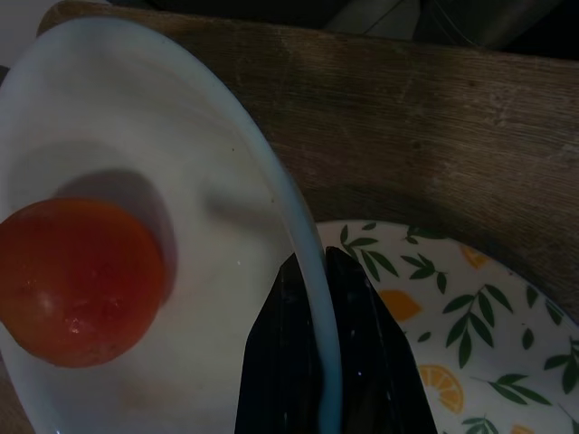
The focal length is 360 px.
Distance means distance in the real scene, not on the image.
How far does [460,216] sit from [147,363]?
157 mm

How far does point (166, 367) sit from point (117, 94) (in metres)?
0.11

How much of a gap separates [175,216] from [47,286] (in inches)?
1.98

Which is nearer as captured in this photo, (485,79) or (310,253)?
(310,253)

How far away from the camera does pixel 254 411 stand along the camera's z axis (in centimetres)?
6.3

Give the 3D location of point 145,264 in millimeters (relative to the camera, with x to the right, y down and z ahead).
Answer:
(-55, 17, 135)

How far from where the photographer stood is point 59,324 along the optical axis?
114mm

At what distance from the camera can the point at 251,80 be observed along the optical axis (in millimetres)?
207

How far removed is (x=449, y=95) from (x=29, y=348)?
20.0cm

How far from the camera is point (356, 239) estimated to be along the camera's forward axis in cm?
17.4

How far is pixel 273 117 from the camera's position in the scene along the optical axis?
0.20 metres

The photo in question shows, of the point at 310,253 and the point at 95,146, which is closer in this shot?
the point at 310,253

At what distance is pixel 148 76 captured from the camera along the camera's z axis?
0.328 feet

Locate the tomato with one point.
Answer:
(78,280)

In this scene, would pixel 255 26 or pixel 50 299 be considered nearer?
pixel 50 299

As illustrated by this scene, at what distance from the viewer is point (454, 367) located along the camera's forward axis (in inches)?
6.08

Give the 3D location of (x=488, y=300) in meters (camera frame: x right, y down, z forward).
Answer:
(0.084, 0.035, 0.151)

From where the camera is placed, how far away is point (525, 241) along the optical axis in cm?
16.1
